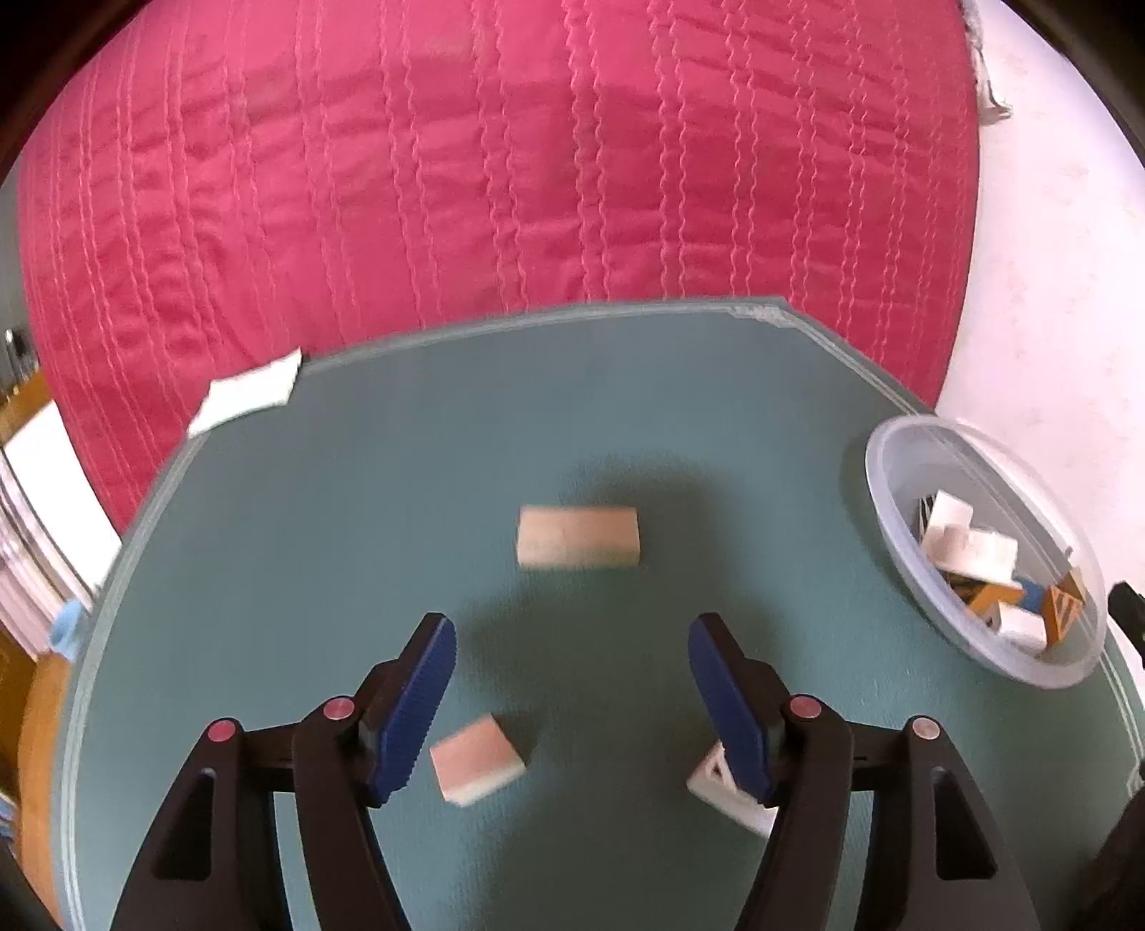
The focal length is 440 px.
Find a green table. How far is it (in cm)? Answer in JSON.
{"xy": [401, 458], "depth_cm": 29.5}
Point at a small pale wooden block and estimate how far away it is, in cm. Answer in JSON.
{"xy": [476, 759], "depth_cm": 14.0}
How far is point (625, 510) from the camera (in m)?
0.23
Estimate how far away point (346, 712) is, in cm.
6.9
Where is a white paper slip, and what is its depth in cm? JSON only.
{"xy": [247, 390], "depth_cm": 40.0}
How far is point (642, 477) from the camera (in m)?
0.27
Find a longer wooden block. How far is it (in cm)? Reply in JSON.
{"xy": [579, 537], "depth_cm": 21.5}
